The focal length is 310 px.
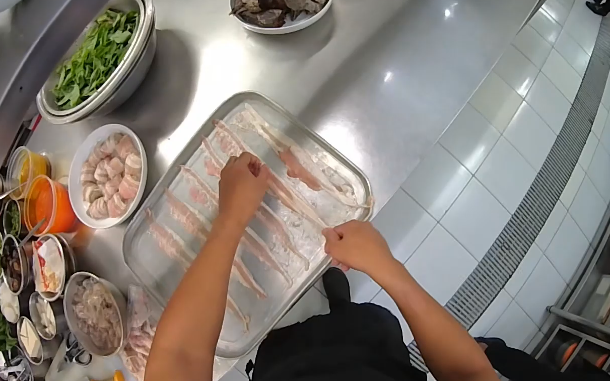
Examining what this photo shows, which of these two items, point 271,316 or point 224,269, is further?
point 271,316

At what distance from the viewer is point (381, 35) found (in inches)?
23.92

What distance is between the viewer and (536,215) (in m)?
1.307

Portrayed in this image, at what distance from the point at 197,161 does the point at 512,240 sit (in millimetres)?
1505

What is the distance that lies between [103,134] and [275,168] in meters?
0.418

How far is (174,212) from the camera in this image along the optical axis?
1.916 ft

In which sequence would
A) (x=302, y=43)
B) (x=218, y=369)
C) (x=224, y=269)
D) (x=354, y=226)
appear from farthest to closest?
(x=302, y=43), (x=218, y=369), (x=354, y=226), (x=224, y=269)

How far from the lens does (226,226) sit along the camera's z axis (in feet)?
1.434

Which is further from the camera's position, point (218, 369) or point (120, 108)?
point (120, 108)

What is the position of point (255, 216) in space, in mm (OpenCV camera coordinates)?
(-92, 48, 572)

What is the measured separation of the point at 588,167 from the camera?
1.212m

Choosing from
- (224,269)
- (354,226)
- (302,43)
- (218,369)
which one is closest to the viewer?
(224,269)

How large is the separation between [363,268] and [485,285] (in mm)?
1262

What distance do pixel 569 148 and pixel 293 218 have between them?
5.595 ft

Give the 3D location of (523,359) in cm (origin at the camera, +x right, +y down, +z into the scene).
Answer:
(103.7, 77.8, 102.5)

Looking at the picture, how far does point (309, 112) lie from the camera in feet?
1.971

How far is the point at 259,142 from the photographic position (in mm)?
593

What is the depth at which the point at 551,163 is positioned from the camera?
1305 mm

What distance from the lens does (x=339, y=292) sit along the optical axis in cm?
124.5

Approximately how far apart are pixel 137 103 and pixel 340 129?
0.481 metres

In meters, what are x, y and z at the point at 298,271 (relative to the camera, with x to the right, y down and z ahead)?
(-0.012, 0.150, 0.558)

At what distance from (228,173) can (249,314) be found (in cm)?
26.7
